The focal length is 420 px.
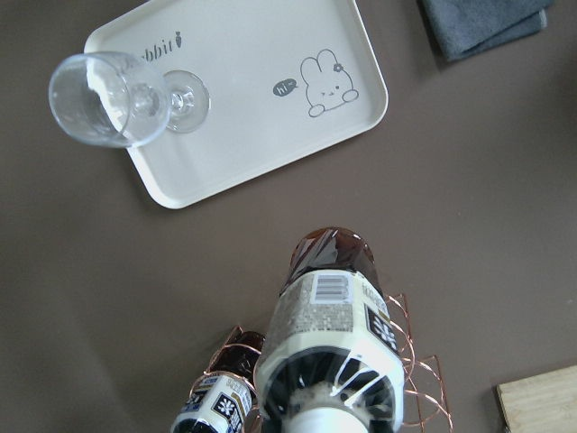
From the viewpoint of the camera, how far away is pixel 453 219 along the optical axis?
49.6cm

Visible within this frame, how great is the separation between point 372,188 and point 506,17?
22.2cm

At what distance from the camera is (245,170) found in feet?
1.653

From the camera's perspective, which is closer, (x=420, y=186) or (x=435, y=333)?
(x=420, y=186)

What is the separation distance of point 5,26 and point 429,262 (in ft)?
1.904

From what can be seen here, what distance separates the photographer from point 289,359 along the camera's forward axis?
0.169 m

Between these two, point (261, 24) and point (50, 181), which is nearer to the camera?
point (261, 24)

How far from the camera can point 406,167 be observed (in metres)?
0.486

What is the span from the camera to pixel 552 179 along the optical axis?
18.66 inches

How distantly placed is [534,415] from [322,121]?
46.4 cm

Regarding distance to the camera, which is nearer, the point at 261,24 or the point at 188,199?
the point at 261,24

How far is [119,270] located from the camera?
0.556 meters

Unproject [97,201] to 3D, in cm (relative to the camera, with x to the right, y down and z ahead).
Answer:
(-24.6, -1.7, 53.4)

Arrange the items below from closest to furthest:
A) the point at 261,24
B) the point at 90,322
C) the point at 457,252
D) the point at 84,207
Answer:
the point at 261,24
the point at 457,252
the point at 84,207
the point at 90,322

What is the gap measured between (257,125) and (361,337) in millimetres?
363

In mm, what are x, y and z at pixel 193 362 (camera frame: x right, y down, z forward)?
(-134, 205, 581)

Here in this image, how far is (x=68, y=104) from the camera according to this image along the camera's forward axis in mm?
305

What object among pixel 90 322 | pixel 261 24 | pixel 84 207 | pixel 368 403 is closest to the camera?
pixel 368 403

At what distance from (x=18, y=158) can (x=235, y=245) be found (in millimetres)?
298

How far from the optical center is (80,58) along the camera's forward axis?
0.294m

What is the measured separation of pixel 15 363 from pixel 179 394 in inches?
9.82

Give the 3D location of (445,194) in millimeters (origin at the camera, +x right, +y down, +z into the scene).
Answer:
(183, -24, 490)

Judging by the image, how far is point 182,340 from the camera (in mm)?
574
